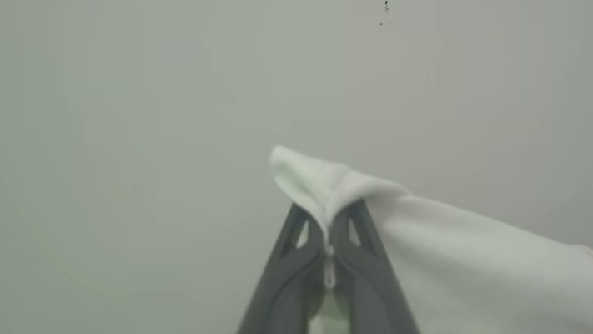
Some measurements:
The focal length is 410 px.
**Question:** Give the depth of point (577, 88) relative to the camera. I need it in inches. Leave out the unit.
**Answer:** 16.4

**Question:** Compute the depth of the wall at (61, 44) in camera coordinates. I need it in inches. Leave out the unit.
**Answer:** 16.1

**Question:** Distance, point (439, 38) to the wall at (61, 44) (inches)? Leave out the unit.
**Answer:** 14.7

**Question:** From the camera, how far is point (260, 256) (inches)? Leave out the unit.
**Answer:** 17.8

